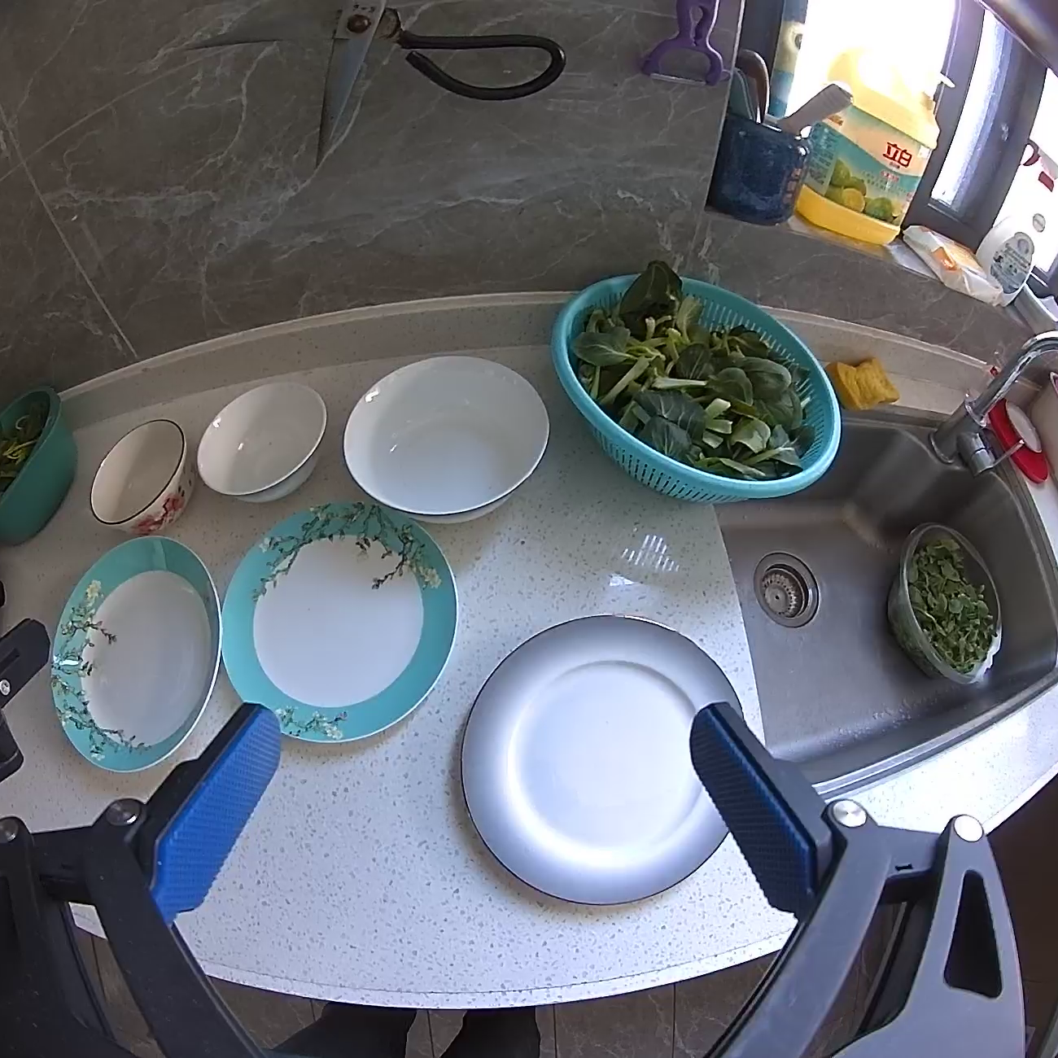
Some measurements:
Operator: Taking the grey-rimmed plate at [583, 791] as the reference point, is the small white bowl at [258, 449] to the right or to the left in the picture?
Robot: left
Operator: Given the grey-rimmed plate at [583, 791], is the small white bowl at [258, 449] down or up from it in the picture?
Robot: up
Operator: Is the 10 inches opening of the gripper wide enough for the large white bowl at [448, 435]? Return a boolean.
Robot: true
Operator: in the image, relative to the small white bowl at [258, 449], is the large white bowl at [448, 435] left or right?
Robot: right
Operator: is the large white bowl at [448, 435] down or up from the grey-rimmed plate at [583, 791] in the photo? one word answer
Robot: up
